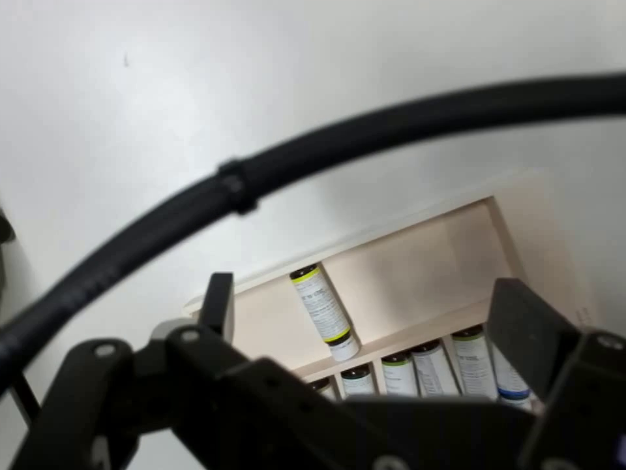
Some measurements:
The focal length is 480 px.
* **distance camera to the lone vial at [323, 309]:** 14.6 inches.
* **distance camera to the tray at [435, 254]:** 15.2 inches.
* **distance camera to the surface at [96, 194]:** 15.4 inches.
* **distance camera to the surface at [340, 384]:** 15.4 inches.
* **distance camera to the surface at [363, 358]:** 14.8 inches.
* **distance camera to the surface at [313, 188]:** 15.2 inches.
